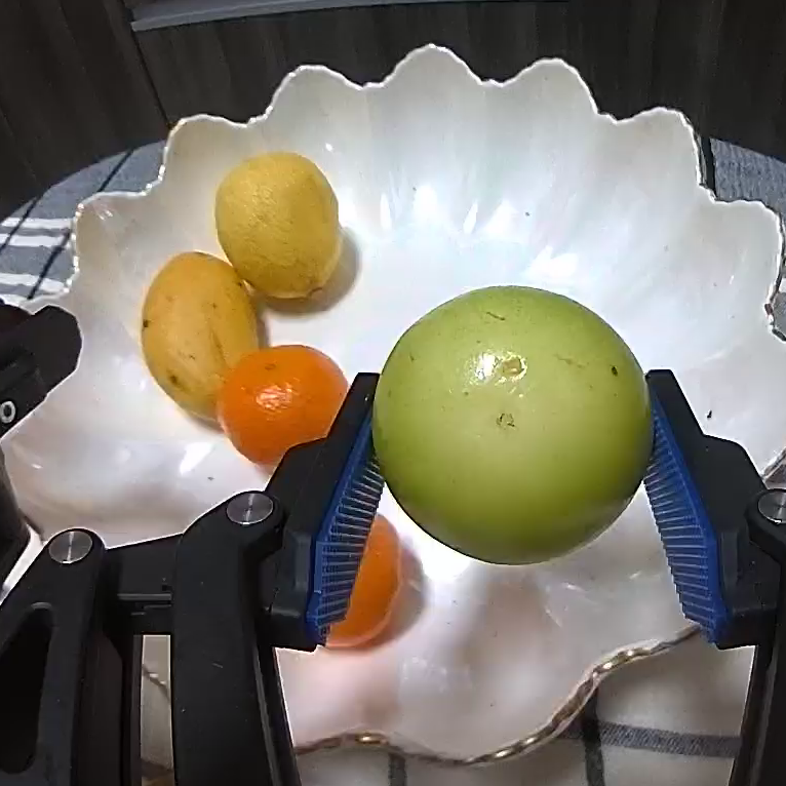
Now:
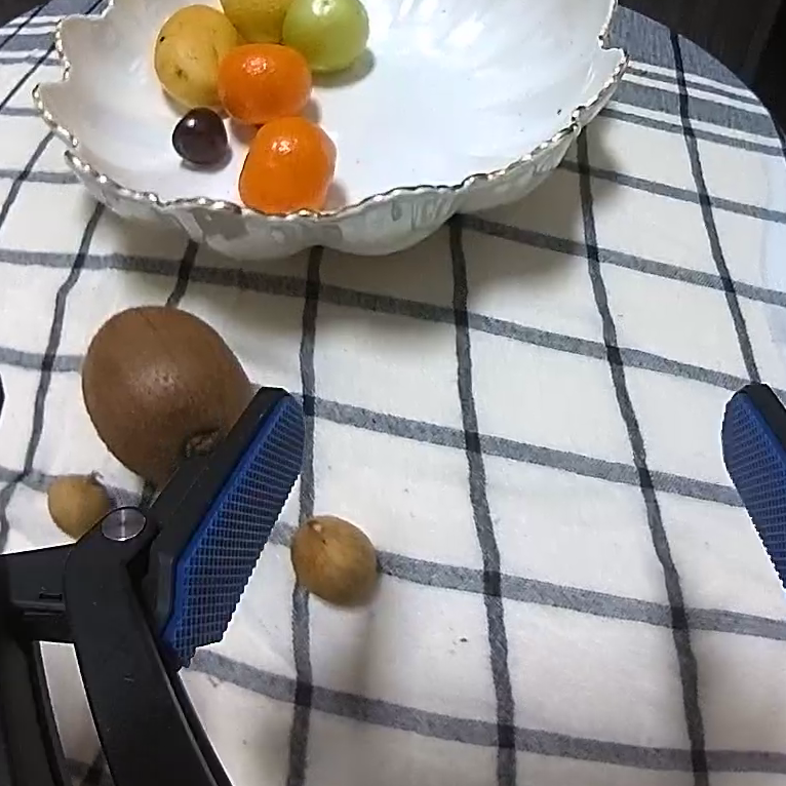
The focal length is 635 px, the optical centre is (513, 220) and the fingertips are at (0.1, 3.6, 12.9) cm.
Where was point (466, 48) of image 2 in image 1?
[562, 288]
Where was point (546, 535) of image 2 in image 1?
out of view
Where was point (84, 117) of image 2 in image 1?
[51, 452]
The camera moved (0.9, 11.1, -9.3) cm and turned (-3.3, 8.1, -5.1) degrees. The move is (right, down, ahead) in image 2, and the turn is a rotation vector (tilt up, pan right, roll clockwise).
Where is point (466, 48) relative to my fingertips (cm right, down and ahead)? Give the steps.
Same point in image 1: (562, 288)
Lens distortion: small
Without the rotation = (562, 288) rotated by (3.3, -8.1, 5.1) degrees = (468, 251)
Disparity in y = 251 - 48 = 203 px
Pixels from centre = 251 - 220 = 31 px
Depth = (focal length × move down - pixels from centre × move ahead) / disparity = (635 × 11.1 - 31 × (-9.3)) / 203 = (7048.5 - (-288.3)) / 203 = 7336.8 / 203 = 36.1 cm
Right of the camera ≈ -2.7 cm
Down from the camera ≈ -10.1 cm
Offset = (right, down, depth) - fingertips = (-2.7, -10.1, 36.1) - (0.1, 3.6, 12.9) = (-2.8, -13.7, 23.2) cm
If I closed now, would that point be between the fingertips? no
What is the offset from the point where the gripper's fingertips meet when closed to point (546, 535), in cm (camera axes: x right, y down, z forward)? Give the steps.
Same point in image 1: out of view, so can't triangulate
Depth by eye ≈ 19.2 cm
Right of the camera ≈ 1.1 cm
Down from the camera ≈ 10.4 cm
Offset = (right, down, depth) - fingertips = (1.1, 10.4, 19.2) - (0.1, 3.6, 12.9) = (1.0, 6.8, 6.3) cm
If I closed now, would that point be between the fingertips? no
